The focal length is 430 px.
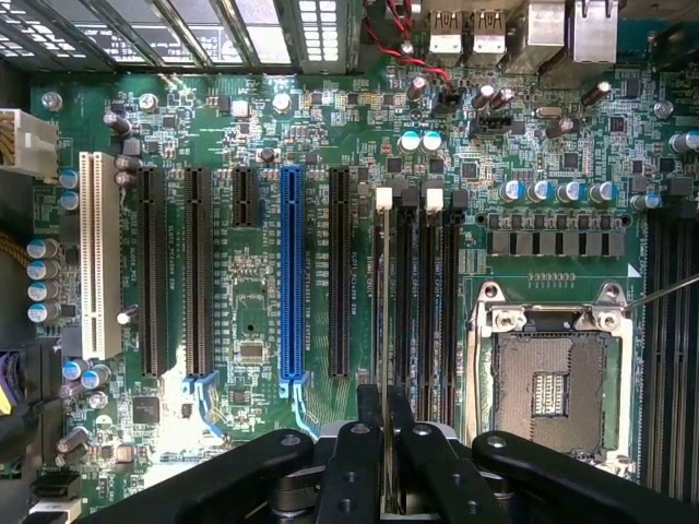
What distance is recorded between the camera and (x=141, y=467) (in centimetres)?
19.3

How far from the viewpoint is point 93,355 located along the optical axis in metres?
0.176

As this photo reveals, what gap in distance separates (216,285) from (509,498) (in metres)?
0.142

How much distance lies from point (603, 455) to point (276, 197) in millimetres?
189

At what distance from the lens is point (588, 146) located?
19.2 cm

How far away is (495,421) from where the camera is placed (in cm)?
19.4

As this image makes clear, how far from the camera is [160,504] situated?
2.95 inches

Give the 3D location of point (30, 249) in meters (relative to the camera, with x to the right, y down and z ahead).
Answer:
(-0.135, -0.007, 0.180)

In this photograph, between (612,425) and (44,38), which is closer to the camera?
(44,38)

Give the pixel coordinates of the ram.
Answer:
[383, 328]

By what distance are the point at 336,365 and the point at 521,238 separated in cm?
9.8

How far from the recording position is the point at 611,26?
161mm

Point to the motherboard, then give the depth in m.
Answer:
(262, 317), 0.192 m

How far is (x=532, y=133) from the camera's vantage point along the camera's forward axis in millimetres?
191

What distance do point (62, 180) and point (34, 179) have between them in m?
0.018

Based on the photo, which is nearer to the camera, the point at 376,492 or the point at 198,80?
the point at 376,492

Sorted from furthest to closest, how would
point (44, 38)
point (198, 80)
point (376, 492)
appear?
point (198, 80) → point (44, 38) → point (376, 492)

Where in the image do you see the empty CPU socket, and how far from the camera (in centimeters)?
(552, 383), 19.4 centimeters

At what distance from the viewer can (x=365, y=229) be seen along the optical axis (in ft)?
0.629

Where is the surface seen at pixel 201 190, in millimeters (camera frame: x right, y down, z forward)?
(-62, -32, 180)
